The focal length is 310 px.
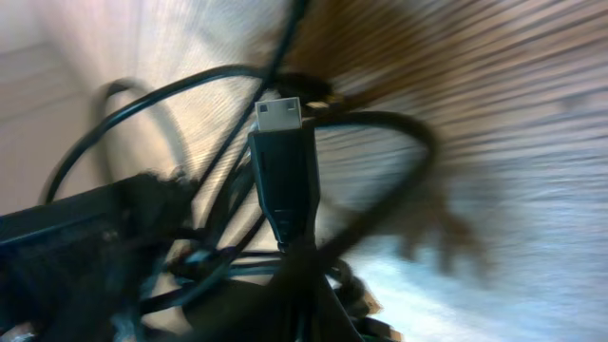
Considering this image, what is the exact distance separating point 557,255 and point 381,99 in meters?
0.075

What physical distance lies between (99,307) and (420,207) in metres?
0.125

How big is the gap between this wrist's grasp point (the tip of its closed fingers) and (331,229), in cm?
9.9

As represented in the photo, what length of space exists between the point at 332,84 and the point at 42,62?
30.45 inches

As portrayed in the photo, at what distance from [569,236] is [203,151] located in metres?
0.263

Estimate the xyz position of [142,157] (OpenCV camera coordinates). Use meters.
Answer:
(-0.288, -0.024, 0.560)

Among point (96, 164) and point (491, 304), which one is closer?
point (491, 304)

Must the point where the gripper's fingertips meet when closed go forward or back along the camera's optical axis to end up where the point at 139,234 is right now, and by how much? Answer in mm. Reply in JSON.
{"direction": "forward", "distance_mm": 22}

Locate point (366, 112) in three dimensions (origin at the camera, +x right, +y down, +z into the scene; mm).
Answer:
(25, -22, 119)

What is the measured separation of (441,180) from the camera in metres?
0.112

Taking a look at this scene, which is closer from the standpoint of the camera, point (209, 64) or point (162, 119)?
point (209, 64)

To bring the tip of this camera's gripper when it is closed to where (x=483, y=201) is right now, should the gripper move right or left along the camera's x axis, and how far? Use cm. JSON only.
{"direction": "right", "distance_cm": 6.2}

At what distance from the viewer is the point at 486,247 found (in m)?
0.113

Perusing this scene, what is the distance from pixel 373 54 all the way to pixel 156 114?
0.294m

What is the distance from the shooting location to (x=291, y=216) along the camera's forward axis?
111mm

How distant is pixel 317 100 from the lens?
131 mm

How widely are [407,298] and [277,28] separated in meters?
0.157

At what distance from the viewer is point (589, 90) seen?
69 mm

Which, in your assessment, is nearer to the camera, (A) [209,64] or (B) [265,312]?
(B) [265,312]

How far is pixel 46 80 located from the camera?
63.2 centimetres

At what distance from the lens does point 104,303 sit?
10.7cm

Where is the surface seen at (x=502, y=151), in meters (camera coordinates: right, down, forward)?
(0.059, -0.006, 0.090)

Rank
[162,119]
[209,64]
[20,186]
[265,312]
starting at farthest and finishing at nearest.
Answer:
[20,186]
[162,119]
[209,64]
[265,312]

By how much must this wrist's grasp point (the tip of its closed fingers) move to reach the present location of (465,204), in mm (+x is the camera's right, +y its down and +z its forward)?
(59, -23, 15)

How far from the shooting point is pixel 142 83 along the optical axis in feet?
1.009

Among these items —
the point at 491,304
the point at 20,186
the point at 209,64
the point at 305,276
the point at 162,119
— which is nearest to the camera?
the point at 305,276

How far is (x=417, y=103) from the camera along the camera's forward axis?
10.1cm
